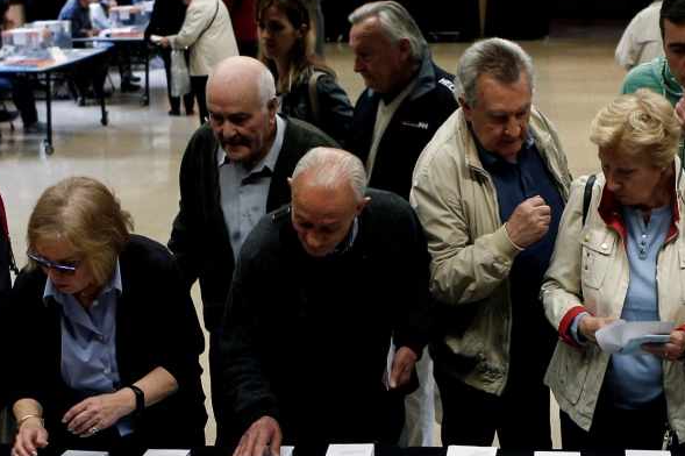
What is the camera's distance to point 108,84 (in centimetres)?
1396

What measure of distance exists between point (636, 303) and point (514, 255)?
0.30m

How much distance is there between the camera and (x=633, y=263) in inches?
103

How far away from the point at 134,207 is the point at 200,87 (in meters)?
2.61

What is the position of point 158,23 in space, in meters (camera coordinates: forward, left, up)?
(10.79, 1.68, 1.87)

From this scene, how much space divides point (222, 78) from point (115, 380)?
2.66ft

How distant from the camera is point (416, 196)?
9.61 ft

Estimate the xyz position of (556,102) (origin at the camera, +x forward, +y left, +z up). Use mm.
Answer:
(12086, -2181, 1277)

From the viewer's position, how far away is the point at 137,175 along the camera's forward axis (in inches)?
349

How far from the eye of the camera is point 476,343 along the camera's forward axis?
291 centimetres

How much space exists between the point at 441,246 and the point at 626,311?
1.55 ft

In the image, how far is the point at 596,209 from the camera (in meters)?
2.64

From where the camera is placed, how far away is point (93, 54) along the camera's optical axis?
10904 millimetres

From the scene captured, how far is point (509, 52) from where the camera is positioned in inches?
111

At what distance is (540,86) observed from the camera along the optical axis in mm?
13349

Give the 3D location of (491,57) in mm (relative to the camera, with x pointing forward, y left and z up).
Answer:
(2804, -353, 404)
